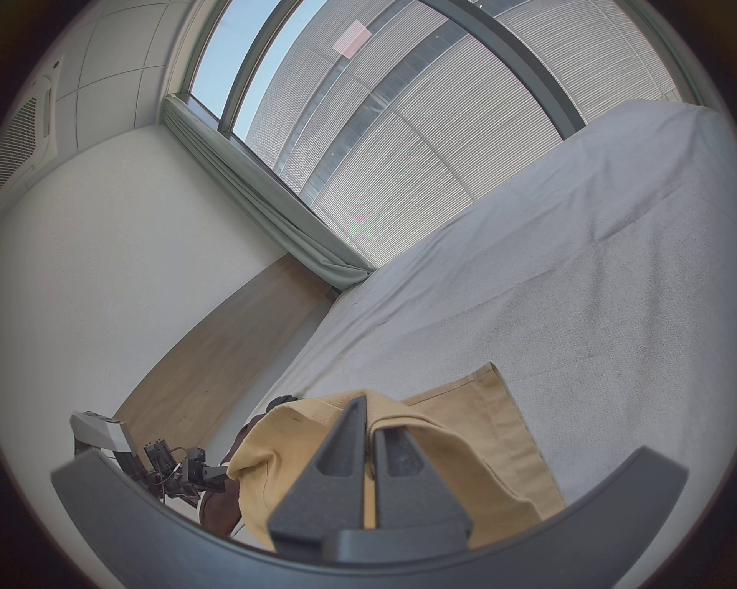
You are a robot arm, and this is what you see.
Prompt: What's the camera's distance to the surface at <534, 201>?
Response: 14.3 inches

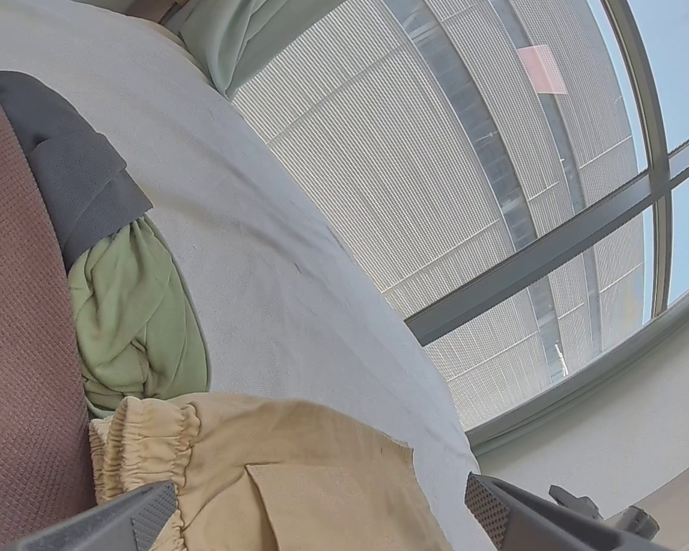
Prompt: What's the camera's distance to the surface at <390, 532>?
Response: 10.6 inches

